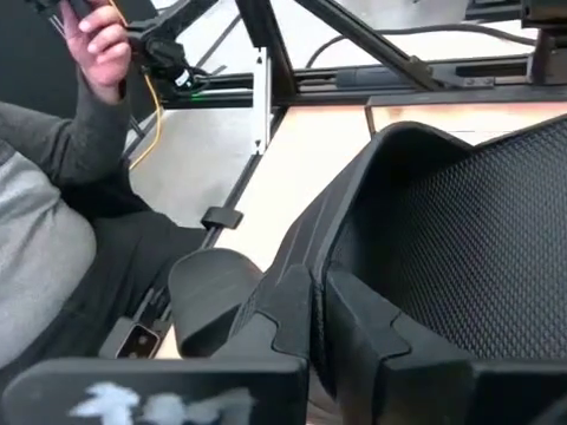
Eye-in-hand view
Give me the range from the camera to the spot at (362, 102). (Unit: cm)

56.8 centimetres

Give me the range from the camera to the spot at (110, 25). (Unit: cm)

58.8 centimetres

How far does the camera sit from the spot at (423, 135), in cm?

15.1 centimetres

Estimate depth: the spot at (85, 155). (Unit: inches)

32.0 inches

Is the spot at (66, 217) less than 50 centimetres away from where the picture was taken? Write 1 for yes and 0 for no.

0

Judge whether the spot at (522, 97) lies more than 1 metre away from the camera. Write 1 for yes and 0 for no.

0

